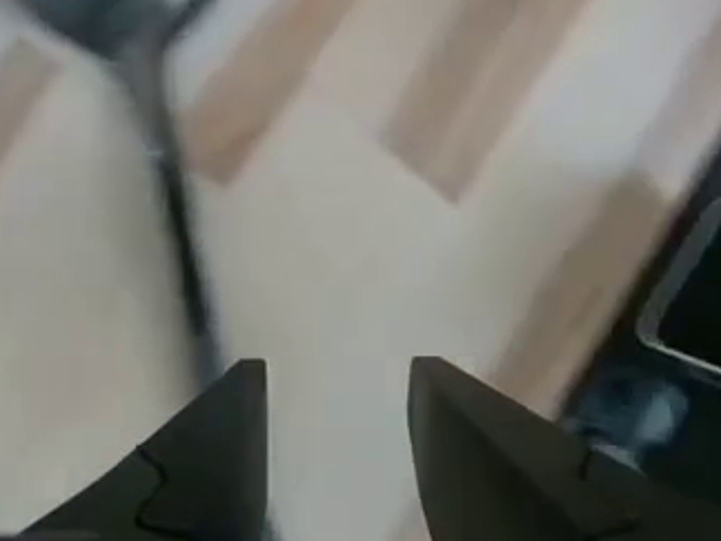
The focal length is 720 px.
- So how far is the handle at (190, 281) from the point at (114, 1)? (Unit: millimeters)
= 49
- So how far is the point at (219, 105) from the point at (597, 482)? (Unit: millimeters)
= 88
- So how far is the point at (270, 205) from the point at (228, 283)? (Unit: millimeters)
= 16
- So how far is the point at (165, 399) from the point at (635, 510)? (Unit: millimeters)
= 89
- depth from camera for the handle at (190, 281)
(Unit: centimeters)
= 12.8
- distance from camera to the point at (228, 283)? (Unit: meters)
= 0.132
